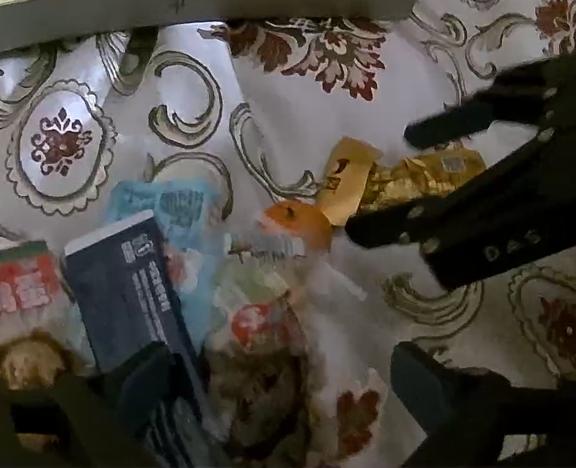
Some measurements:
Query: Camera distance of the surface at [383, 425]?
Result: about 16.2 cm
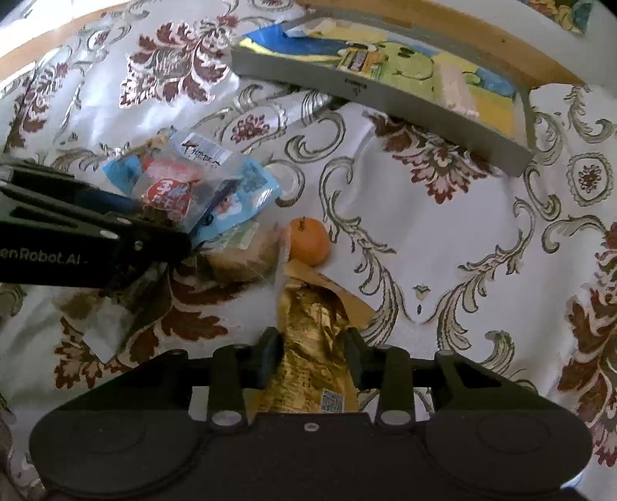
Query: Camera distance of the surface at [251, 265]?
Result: about 18.2 cm
